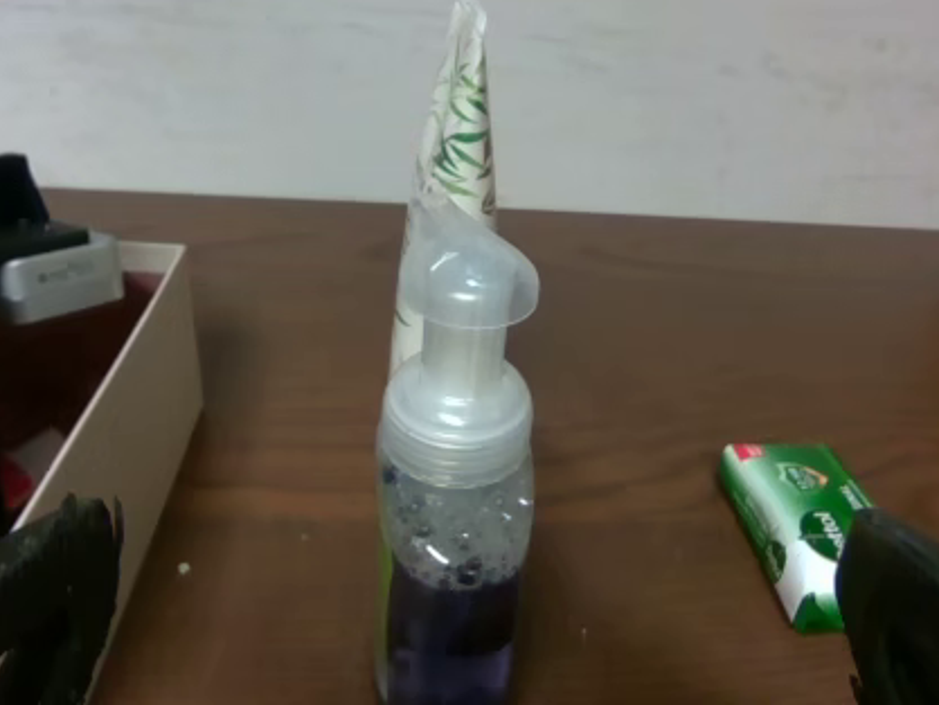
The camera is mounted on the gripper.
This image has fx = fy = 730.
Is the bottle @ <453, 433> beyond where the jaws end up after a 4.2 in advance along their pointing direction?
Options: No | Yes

No

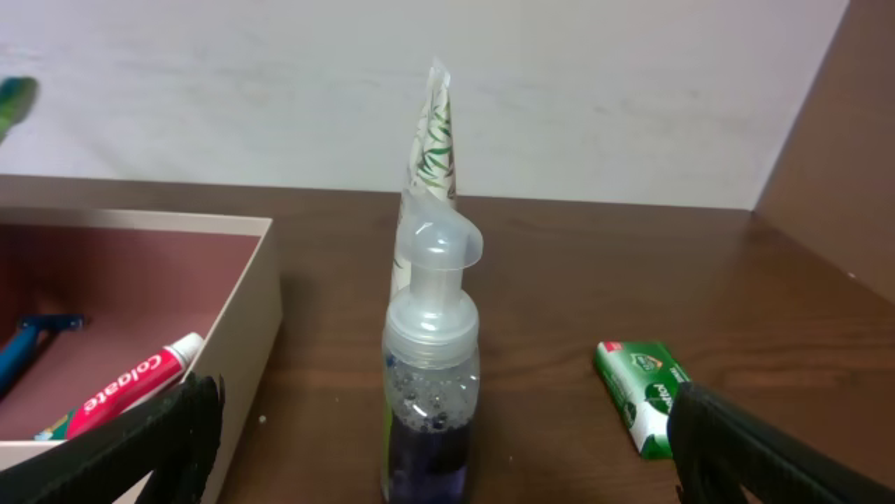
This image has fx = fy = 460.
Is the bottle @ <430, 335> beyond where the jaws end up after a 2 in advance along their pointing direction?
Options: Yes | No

Yes

